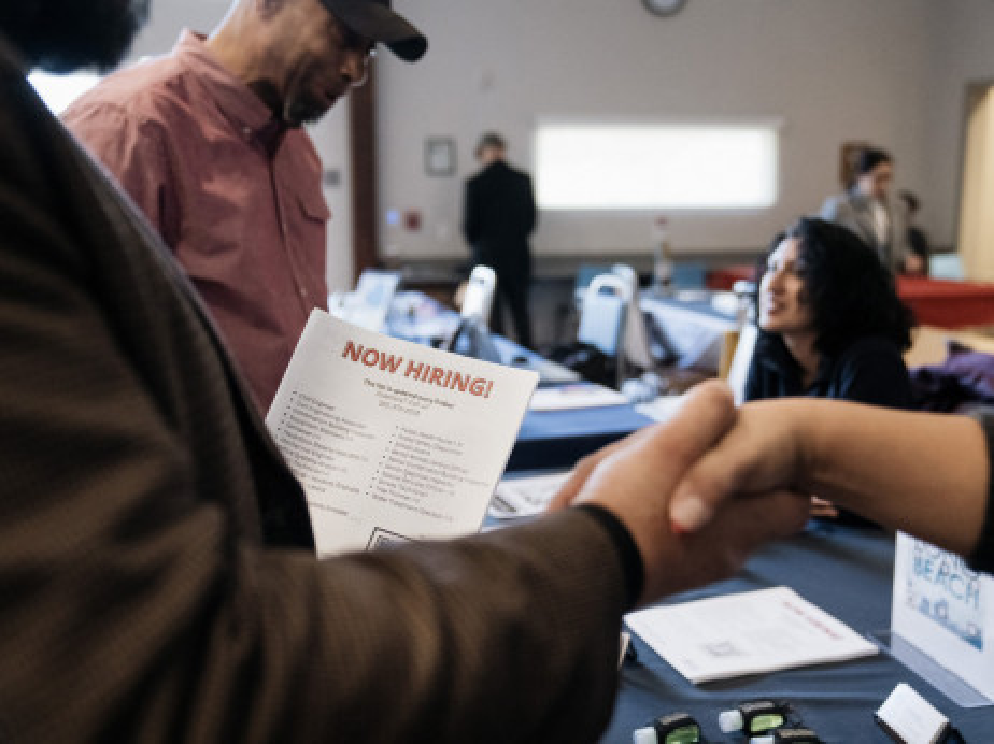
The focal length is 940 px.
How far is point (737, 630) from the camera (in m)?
1.350
